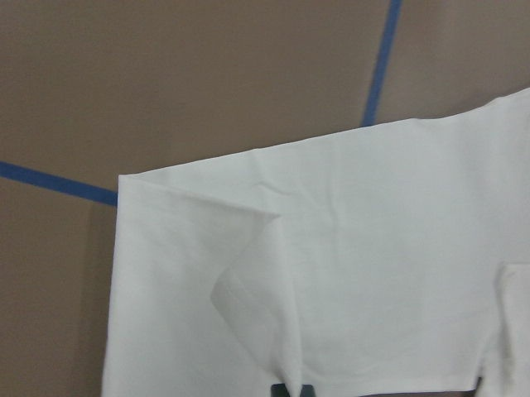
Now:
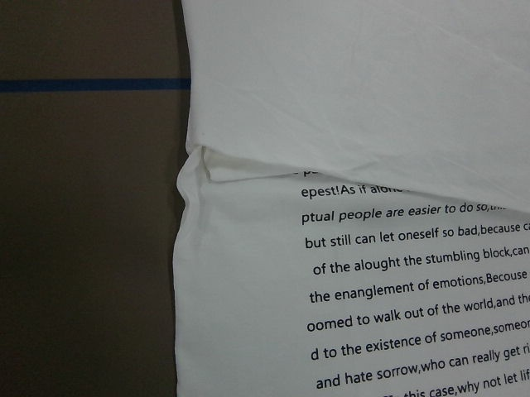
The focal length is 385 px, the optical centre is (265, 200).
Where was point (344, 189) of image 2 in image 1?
out of view
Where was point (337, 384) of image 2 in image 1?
out of view
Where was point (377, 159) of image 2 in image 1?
out of view
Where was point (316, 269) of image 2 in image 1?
out of view
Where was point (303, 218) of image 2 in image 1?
out of view
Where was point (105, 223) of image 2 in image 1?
out of view
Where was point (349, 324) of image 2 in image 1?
out of view
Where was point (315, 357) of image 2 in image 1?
out of view
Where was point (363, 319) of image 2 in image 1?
out of view
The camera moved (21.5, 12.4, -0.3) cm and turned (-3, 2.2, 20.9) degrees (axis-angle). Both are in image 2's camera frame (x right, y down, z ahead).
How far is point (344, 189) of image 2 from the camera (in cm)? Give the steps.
Same point in image 1: out of view, so can't triangulate
Depth by eye ~ 33.7 cm
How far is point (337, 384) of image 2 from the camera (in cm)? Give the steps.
Same point in image 1: out of view, so can't triangulate
Depth by eye ~ 31.1 cm
